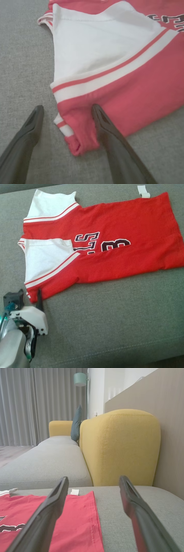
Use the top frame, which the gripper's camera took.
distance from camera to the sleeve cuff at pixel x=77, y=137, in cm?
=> Along the camera's viewing axis, the sleeve cuff at pixel x=77, y=137 is 8.4cm out.
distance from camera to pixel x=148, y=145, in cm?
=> Along the camera's viewing axis, pixel x=148, y=145 is 9.9cm out.
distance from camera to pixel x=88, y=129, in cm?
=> Along the camera's viewing axis, pixel x=88, y=129 is 9.1cm out.
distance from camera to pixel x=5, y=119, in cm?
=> Along the camera's viewing axis, pixel x=5, y=119 is 8.6cm out.
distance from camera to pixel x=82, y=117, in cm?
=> Along the camera's viewing axis, pixel x=82, y=117 is 9.4cm out.
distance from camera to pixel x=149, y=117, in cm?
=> Along the camera's viewing axis, pixel x=149, y=117 is 10.5cm out.
